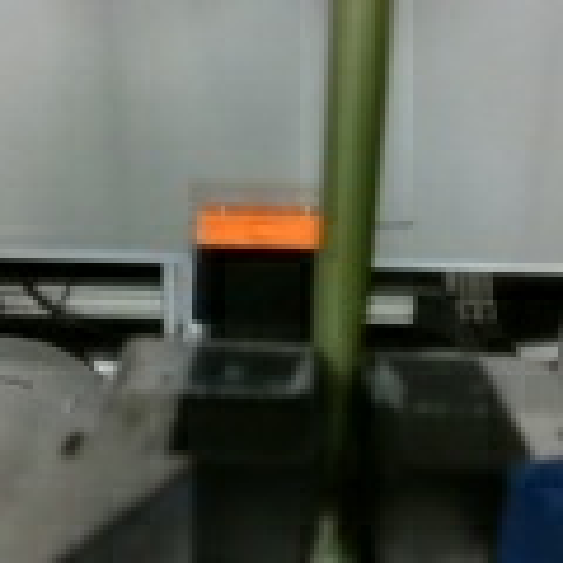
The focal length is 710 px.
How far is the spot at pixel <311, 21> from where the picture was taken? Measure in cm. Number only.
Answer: 27.9
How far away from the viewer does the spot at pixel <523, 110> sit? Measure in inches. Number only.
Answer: 11.7
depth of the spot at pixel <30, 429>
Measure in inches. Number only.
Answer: 15.0
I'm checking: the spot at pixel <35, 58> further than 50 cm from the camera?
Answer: No
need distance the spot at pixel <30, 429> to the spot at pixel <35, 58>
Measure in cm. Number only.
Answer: 19.5
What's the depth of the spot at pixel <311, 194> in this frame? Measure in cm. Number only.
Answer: 30.2
